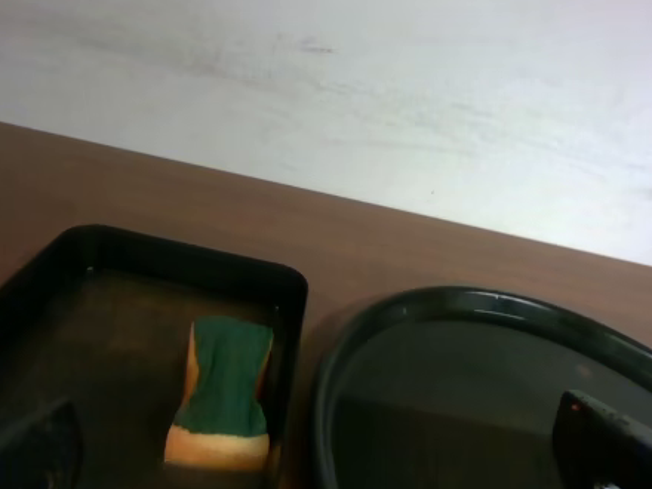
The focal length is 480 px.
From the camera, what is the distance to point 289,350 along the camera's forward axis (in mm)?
340

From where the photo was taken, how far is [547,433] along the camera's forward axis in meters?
0.341

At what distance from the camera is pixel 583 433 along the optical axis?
8.5 centimetres

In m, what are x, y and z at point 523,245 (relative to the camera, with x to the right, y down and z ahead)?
(0.256, 0.001, 0.625)

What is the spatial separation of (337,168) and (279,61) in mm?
145

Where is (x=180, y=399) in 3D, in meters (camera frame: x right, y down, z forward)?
(-0.090, 0.095, 0.292)

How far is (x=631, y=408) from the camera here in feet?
1.265

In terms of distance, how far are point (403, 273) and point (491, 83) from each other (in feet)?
0.821

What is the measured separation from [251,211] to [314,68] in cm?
18.1

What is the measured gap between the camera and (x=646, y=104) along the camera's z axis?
561mm

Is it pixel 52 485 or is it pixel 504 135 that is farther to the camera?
pixel 504 135

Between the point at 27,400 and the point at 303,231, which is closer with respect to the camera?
the point at 27,400

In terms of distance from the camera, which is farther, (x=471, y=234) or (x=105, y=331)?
(x=471, y=234)

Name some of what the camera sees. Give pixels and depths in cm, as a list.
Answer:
- rectangular black tray [180, 251]: 37.4 cm
- green-and-yellow sponge [223, 391]: 27.3 cm

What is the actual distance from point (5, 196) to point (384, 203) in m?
0.424

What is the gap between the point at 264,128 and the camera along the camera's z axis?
1.949 feet

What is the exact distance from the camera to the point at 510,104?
0.568 metres

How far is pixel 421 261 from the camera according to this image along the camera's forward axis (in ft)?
1.725
